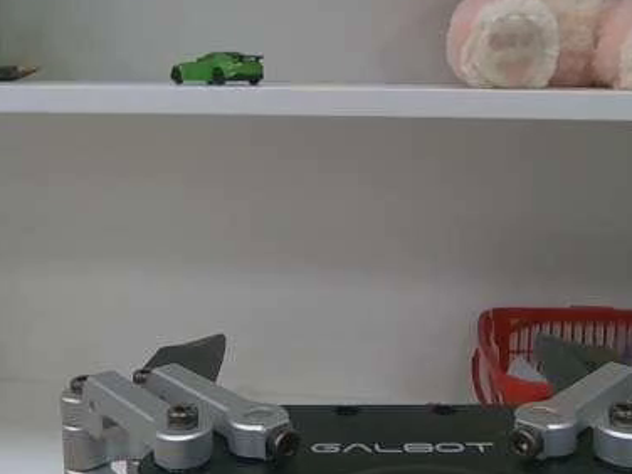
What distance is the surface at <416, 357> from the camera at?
0.720 meters.
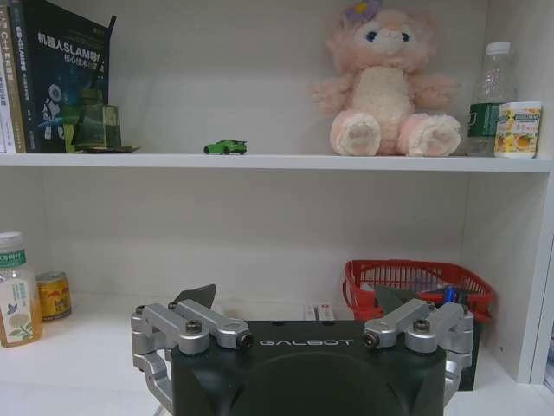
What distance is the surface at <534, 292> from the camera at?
0.501 meters.
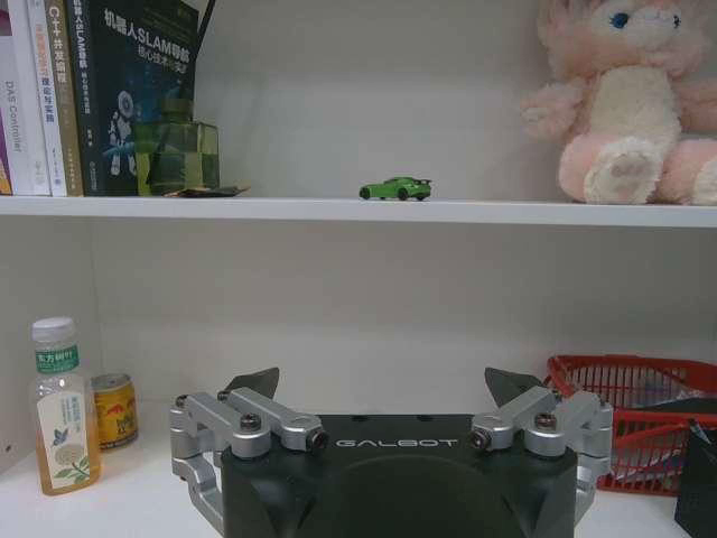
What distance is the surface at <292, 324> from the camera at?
0.696 meters.
